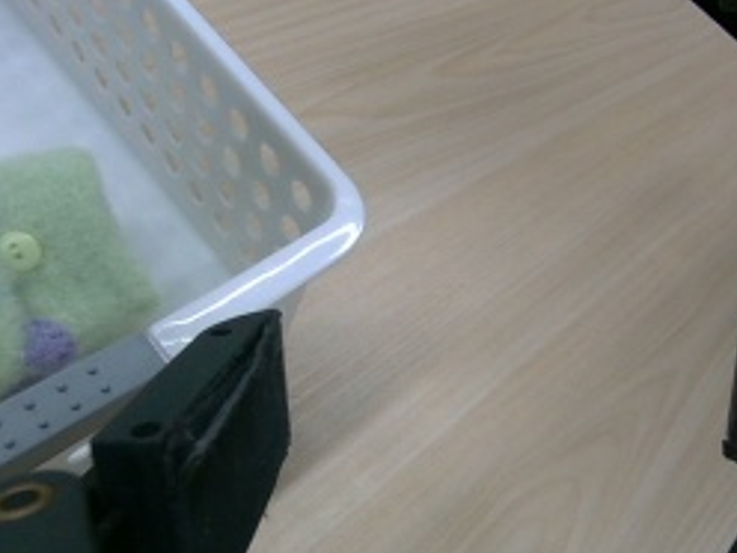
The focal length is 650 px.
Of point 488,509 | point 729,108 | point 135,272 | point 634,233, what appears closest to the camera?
point 135,272

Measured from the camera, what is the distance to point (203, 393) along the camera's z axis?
0.241 feet

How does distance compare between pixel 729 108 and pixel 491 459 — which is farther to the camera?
pixel 729 108

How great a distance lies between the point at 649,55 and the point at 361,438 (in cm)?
34.3

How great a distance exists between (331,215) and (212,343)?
0.301 ft

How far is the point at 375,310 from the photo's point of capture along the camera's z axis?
25.7 cm

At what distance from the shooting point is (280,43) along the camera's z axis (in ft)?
1.07

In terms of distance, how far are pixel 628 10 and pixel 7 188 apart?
0.41 meters

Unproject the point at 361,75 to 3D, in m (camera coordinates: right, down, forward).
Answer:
(-0.003, -0.100, 0.329)

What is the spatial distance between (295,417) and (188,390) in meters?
0.16

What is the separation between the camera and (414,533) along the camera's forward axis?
212mm

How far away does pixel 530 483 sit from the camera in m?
0.23

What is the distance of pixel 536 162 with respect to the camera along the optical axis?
0.33 metres

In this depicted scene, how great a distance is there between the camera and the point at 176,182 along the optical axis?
247mm

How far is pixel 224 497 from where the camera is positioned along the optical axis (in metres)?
0.07

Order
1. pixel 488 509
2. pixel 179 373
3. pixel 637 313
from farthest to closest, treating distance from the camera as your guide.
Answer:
1. pixel 637 313
2. pixel 488 509
3. pixel 179 373

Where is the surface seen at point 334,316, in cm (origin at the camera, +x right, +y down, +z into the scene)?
(-1.2, 1.6, 25.1)

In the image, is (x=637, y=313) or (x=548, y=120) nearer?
(x=637, y=313)

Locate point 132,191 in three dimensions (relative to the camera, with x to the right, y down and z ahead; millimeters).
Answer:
(-87, -31, 258)

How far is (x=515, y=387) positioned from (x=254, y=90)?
0.15m

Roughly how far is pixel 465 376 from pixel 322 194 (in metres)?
0.10

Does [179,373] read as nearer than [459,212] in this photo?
Yes

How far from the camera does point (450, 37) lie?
0.37 metres
